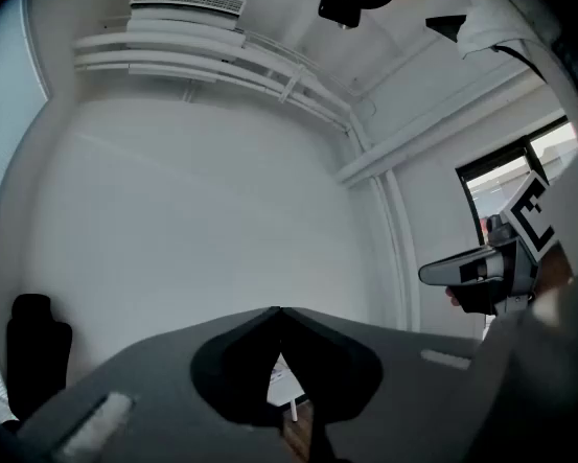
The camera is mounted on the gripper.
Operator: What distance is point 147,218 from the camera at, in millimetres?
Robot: 699 millimetres from the camera.
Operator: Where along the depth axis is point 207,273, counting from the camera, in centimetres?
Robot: Somewhere near 80.6 centimetres.
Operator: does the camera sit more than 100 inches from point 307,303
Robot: no
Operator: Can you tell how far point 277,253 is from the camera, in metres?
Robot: The camera is 1.084 metres from point 277,253.
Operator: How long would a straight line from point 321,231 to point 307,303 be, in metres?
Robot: Around 0.613 metres, point to point.
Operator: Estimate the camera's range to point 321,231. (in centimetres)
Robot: Looks like 137.3 centimetres.
